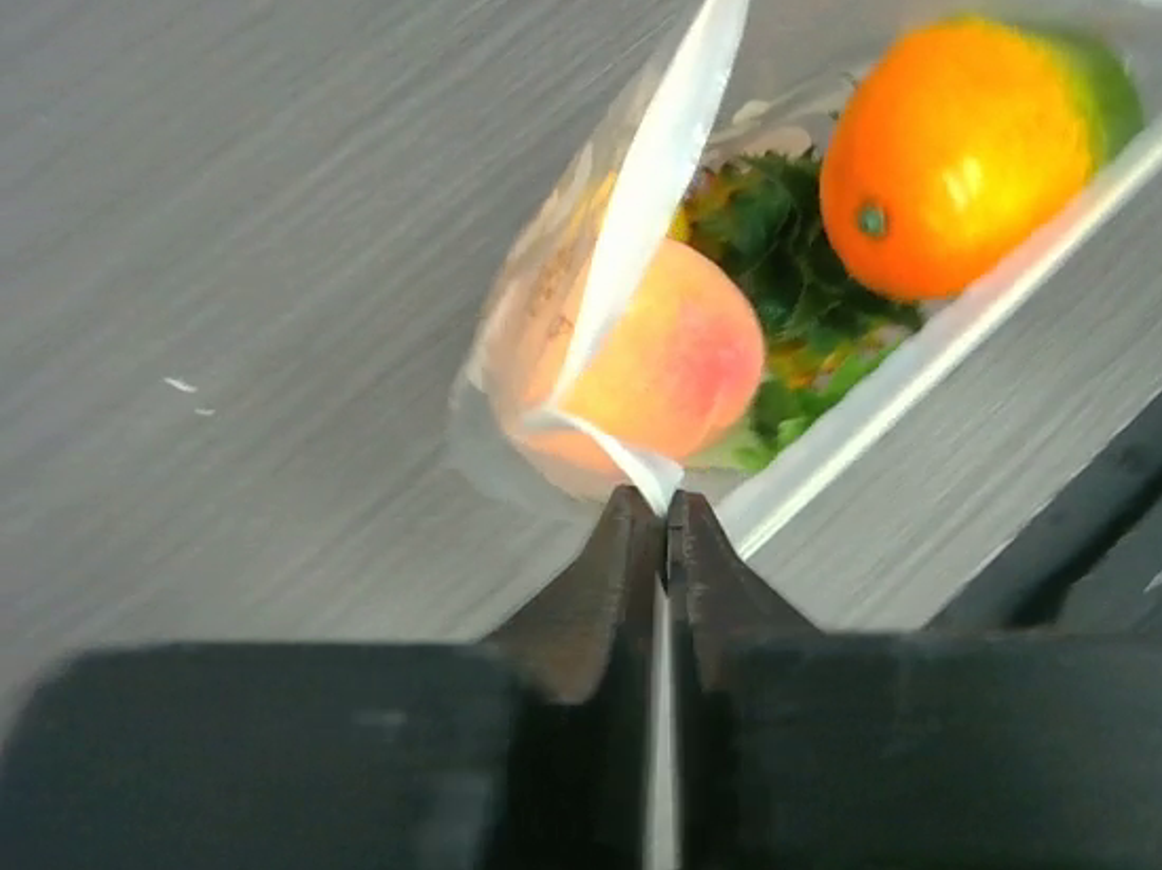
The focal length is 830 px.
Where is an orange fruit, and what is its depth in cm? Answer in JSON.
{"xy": [983, 121], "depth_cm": 17.8}
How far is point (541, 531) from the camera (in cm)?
40.9
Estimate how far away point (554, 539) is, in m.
0.409
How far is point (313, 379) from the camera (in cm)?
40.3
